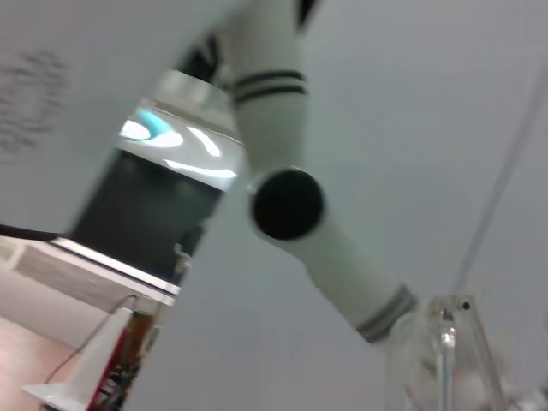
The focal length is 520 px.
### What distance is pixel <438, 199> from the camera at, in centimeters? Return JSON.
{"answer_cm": 73.1}

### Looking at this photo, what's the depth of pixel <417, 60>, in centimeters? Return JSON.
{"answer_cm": 77.3}

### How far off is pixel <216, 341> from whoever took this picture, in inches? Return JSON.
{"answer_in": 29.0}

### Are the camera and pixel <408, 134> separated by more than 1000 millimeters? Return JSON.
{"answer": false}

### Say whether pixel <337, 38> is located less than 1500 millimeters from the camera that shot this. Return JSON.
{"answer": true}

